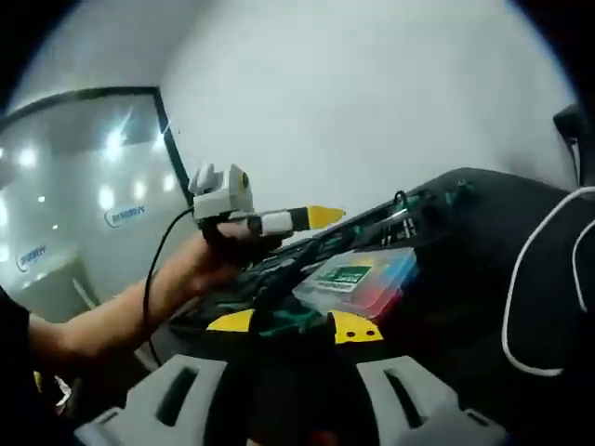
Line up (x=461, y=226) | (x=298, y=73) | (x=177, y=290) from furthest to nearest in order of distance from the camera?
(x=298, y=73), (x=177, y=290), (x=461, y=226)

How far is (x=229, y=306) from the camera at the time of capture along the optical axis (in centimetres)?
31.4

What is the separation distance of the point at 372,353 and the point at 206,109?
46.14 inches

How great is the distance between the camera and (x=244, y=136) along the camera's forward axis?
821 mm

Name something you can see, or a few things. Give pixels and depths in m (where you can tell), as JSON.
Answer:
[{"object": "toolbox", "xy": [437, 214], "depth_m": 0.217}, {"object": "clear case", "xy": [358, 277]}, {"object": "cable", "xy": [509, 305]}]

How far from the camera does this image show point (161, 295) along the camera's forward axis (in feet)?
0.672

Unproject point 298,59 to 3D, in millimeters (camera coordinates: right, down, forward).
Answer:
(15, -658, 591)

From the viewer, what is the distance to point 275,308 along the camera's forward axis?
224 millimetres

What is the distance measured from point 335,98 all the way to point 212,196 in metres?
0.618

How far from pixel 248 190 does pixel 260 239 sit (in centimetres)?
7.5

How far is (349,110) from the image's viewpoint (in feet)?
1.950

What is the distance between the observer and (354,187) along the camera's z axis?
68.2 cm

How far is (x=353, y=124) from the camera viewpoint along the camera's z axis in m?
0.605

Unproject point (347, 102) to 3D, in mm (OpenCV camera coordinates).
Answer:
(184, -423, 587)

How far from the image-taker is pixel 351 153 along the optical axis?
2.121 feet

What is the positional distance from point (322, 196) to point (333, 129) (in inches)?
10.21

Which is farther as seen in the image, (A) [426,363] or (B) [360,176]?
(B) [360,176]

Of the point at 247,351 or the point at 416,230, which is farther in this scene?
the point at 416,230
